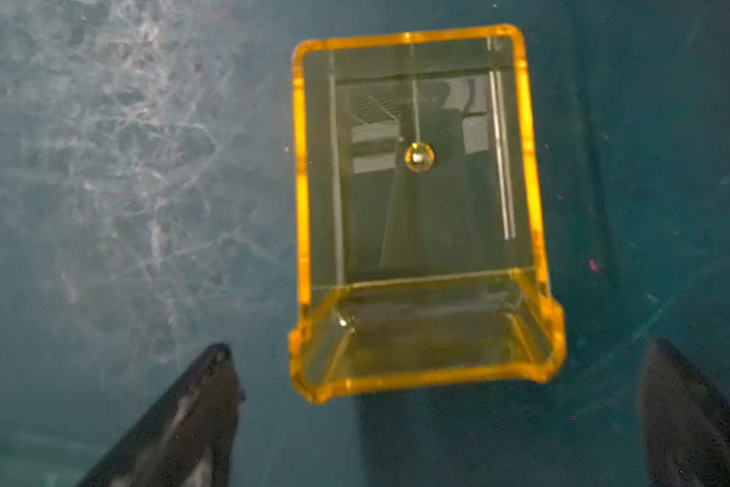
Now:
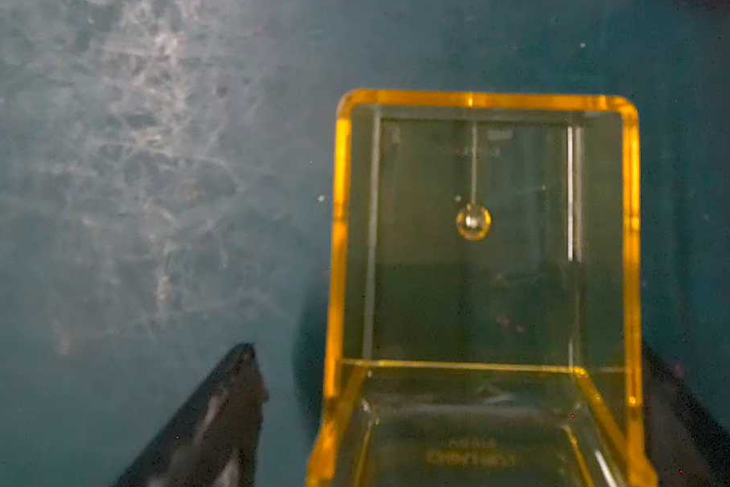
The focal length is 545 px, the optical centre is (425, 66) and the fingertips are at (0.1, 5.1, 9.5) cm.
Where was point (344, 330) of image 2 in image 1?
[312, 250]
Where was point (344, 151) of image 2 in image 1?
[302, 96]
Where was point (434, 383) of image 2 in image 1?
[389, 289]
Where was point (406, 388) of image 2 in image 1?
[365, 294]
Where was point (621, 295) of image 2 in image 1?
[527, 188]
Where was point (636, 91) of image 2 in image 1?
[538, 36]
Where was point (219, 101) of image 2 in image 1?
[196, 76]
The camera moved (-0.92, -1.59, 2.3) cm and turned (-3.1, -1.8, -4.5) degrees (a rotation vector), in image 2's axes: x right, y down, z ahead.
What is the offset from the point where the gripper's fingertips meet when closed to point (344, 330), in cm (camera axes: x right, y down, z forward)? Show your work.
In image 1: (312, 250)
Lens distortion: small
Corrected for the turn = (312, 250) rotated by (3.1, 1.8, 4.5) degrees = (319, 208)
Shift in y = 208 - 330 = -122 px
Pixels from centre = 208 - 66 = 142 px
Depth = (focal length * move down - pixels from centre * move ahead) / shift = (545 * (-1.59) - 142 * 2.3) / (-122) = (-866.55 - 326.6) / (-122) = -1193.15 / (-122) = 9.8 cm
Right of the camera: about -1.5 cm
Down from the camera: about 4.4 cm
From the fingertips = (right, down, depth) - fingertips = (-1.5, 4.4, 9.8) - (0.1, 5.1, 9.5) = (-1.6, -0.7, 0.3) cm
Between the fingers? yes
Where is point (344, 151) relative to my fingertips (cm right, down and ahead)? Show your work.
In image 1: (302, 96)
Lens distortion: small
Corrected for the turn = (302, 96) rotated by (3.1, 1.8, 4.5) degrees = (319, 57)
Shift in y = 57 - 151 = -94 px
Pixels from centre = 57 - 66 = -9 px
Depth = (focal length * move down - pixels from centre * move ahead) / shift = (545 * (-1.59) - (-9) * 2.3) / (-94) = (-866.55 - (-20.7)) / (-94) = -845.85 / (-94) = 9.0 cm
Right of the camera = (x - centre x) * depth / focal length = (344 - 425) * 9.0 / 545 = -1.3 cm
Down from the camera = (y - centre y) * depth / focal length = (151 - 66) * 9.0 / 545 = 1.4 cm
From the fingertips = (right, down, depth) - fingertips = (-1.3, 1.4, 9.0) - (0.1, 5.1, 9.5) = (-1.4, -3.7, -0.5) cm
Between the fingers? no
